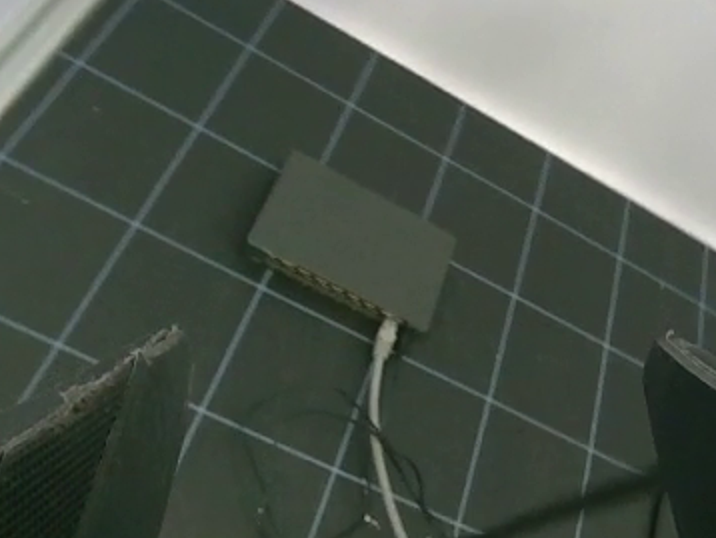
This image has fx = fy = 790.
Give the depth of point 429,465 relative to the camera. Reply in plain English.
Looks like 599mm.
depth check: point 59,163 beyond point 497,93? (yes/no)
no
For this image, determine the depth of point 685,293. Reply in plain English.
Roughly 795mm from the viewpoint.
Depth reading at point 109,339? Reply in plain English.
Close to 554mm.
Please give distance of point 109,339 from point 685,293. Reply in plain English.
Close to 566mm.
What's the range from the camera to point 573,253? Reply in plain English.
758mm, roughly.
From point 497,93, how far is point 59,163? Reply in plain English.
~418mm
